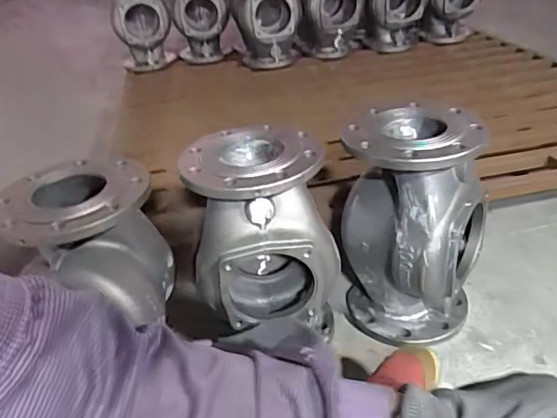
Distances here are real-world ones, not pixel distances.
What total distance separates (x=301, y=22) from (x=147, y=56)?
0.66 meters

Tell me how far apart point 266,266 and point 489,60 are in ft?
4.08

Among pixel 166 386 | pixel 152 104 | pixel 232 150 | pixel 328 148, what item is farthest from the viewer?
pixel 152 104

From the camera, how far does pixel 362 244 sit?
840 millimetres

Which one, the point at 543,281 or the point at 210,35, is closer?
the point at 543,281

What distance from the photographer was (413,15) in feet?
6.89

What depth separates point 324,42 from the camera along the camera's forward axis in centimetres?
211.0

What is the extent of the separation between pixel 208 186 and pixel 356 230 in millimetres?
272

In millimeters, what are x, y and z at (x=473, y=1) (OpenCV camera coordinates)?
(744, -792, 1913)

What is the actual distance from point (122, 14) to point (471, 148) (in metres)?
1.68

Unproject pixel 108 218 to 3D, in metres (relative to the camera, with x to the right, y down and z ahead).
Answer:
(-0.219, 0.012, 0.645)

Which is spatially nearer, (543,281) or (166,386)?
(166,386)

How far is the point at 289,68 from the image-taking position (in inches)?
76.01

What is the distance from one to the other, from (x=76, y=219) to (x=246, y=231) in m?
0.23

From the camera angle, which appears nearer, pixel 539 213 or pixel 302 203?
pixel 302 203

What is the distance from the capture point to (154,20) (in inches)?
83.60

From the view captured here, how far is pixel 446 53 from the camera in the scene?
186.2cm

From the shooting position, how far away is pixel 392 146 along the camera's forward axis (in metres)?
0.74

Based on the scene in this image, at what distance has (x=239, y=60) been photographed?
2.08 m

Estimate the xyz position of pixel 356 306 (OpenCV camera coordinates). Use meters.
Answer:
(0.147, 0.182, 0.941)

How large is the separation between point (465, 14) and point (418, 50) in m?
0.21

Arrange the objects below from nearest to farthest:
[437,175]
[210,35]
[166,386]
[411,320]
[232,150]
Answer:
[166,386], [437,175], [232,150], [411,320], [210,35]

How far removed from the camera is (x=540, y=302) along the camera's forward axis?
91.7 cm
